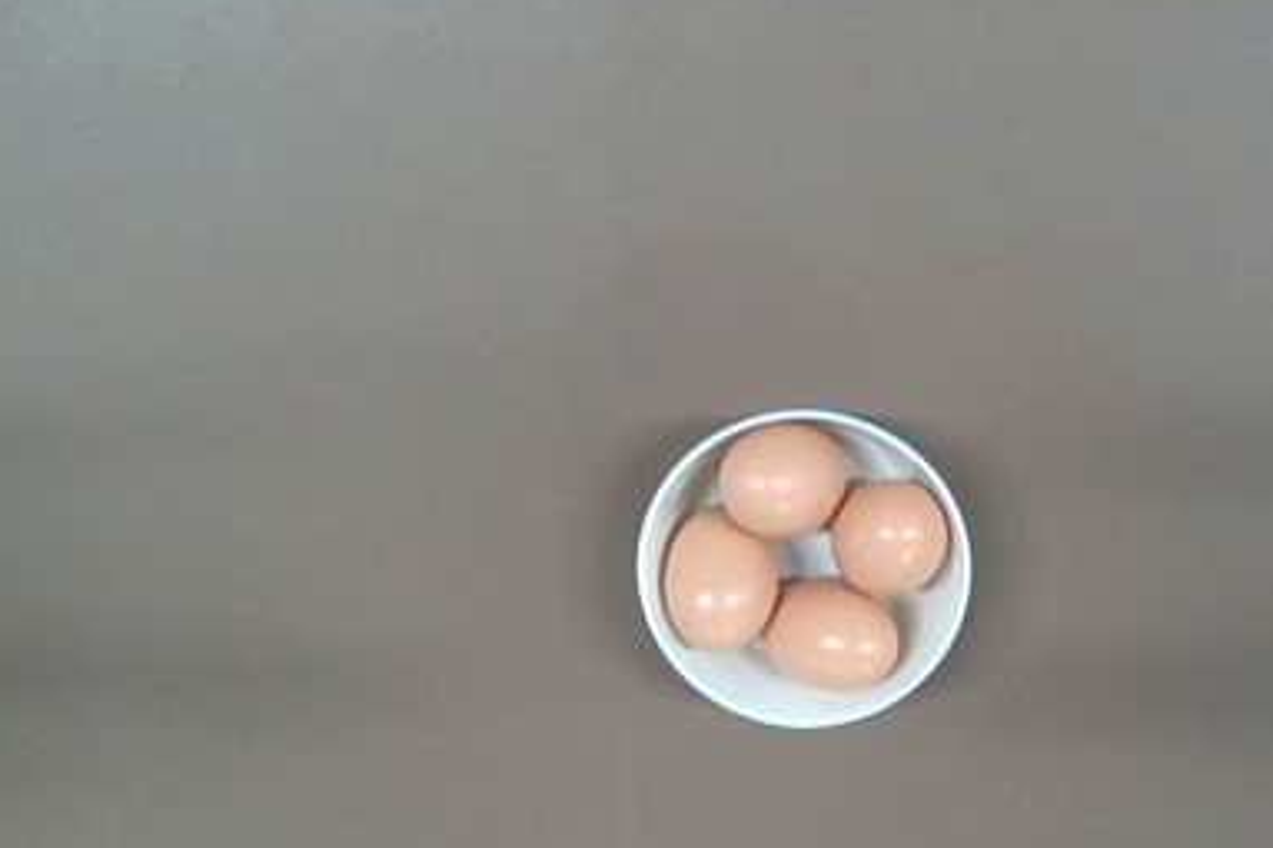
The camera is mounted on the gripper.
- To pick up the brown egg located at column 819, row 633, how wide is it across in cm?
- 4.6 cm.
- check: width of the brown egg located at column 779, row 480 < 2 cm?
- No.
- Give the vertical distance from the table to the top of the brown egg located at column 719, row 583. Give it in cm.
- 4.8 cm.
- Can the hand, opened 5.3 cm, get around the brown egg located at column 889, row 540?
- Yes.
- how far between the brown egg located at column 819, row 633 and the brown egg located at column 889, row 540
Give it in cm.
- 4.2 cm.
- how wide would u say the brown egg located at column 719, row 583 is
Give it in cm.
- 4.5 cm.
